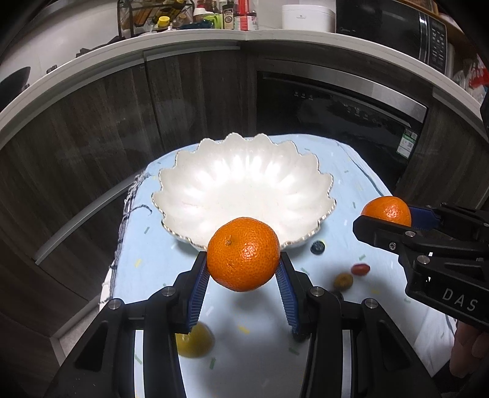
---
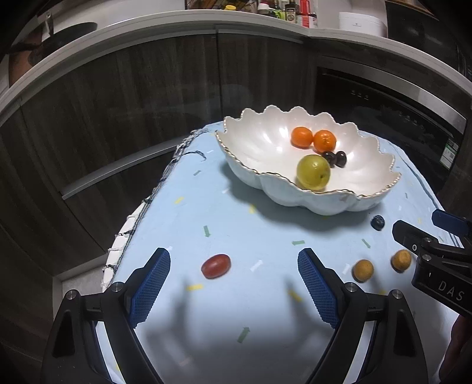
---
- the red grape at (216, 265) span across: 2.1 cm
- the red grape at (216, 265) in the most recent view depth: 15.8 cm
